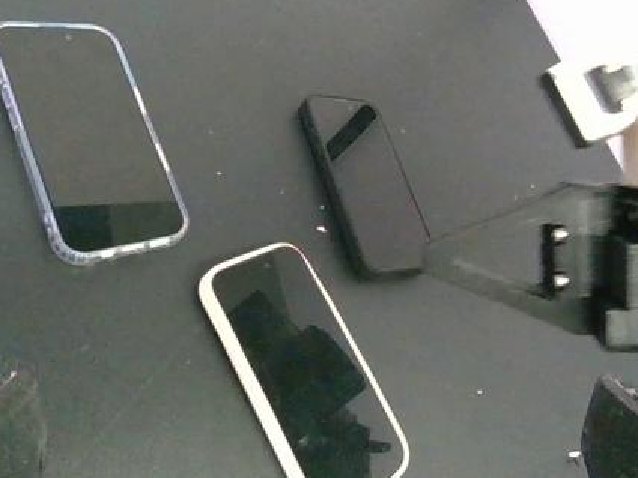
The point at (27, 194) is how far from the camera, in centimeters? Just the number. 30.1
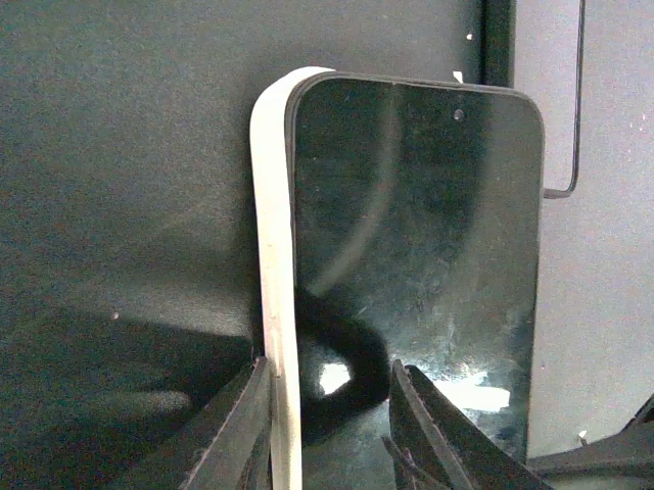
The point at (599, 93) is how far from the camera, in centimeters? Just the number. 25.3
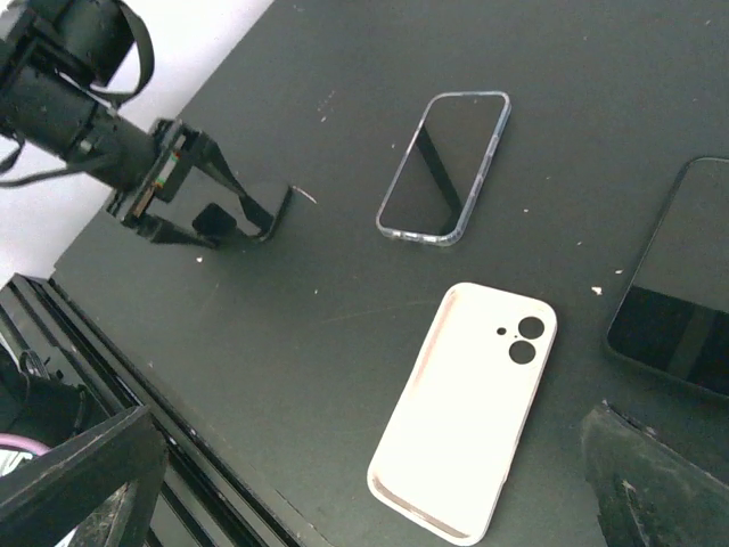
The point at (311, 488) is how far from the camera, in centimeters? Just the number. 29.8
